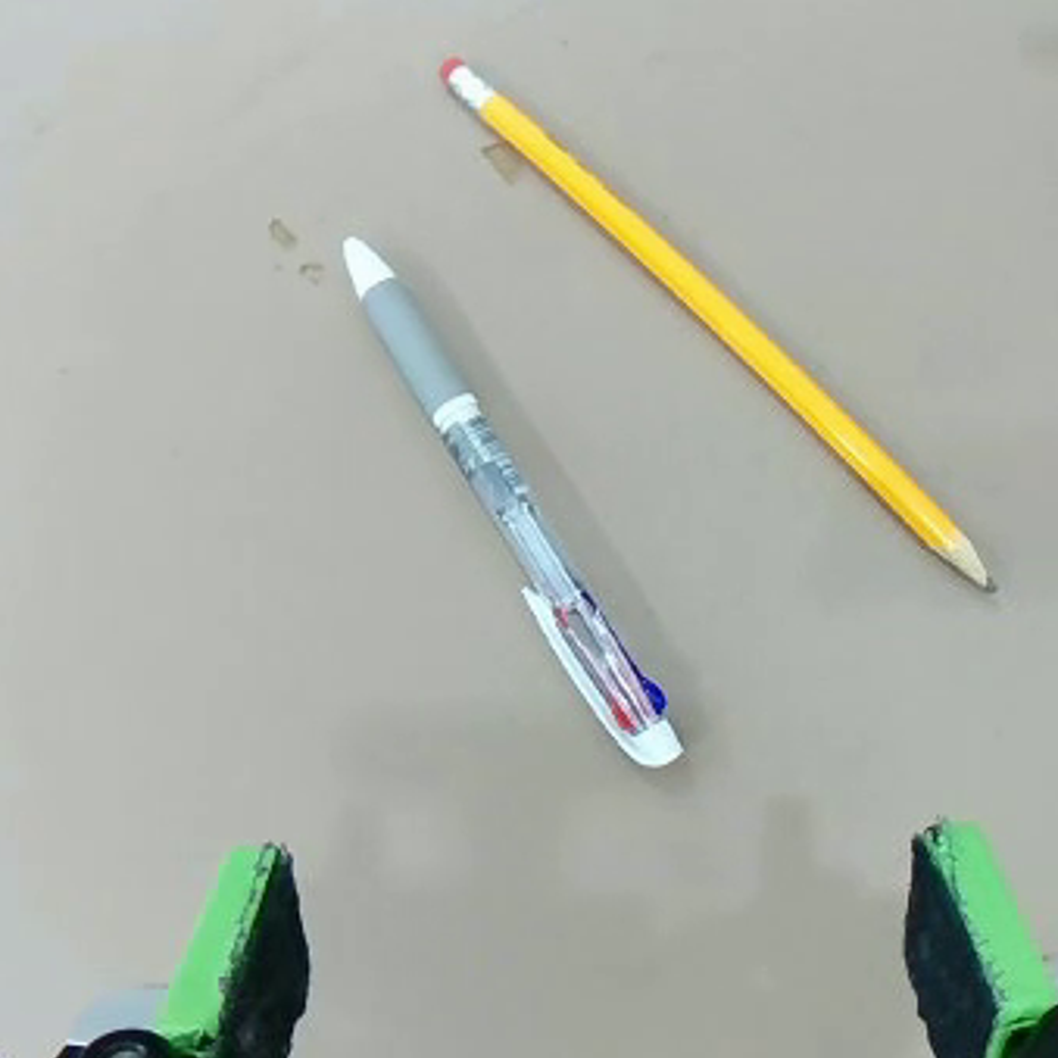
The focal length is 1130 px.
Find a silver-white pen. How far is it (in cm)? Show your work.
Position in the image: (500, 488)
Edges: (344, 253), (667, 765)
Span in the image = sqrt((667 - 344)^2 + (765 - 253)^2) = 605 px
Physical span ≈ 14.1 cm
Depth = focal length * physical span / span in the image = 1130 * 14.1 / 605 = 26.3 cm
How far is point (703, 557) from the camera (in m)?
0.24
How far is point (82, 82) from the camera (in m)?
0.29
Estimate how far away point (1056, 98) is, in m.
0.24
